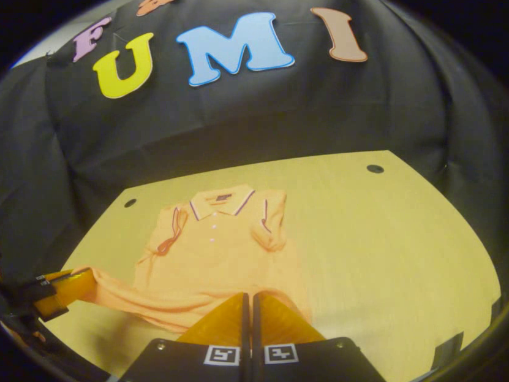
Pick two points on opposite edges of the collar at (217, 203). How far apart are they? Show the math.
True size ~ 14.2 cm
Endpoints: (192, 208), (248, 198)
Size in the image = sqrt((248 - 192)**2 + (208 - 198)**2) = 57 px
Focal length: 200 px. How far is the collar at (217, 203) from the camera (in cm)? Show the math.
Distance = focal length * true size / size in the image = 200 * 14.2 / 57 = 49.8 cm
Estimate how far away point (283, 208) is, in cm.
41.2
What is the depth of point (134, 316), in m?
0.23
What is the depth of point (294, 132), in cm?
57.3
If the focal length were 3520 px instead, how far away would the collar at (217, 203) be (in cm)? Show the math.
Distance = focal length * true size / size in the image = 3520 * 14.2 / 57 = 876.9 cm
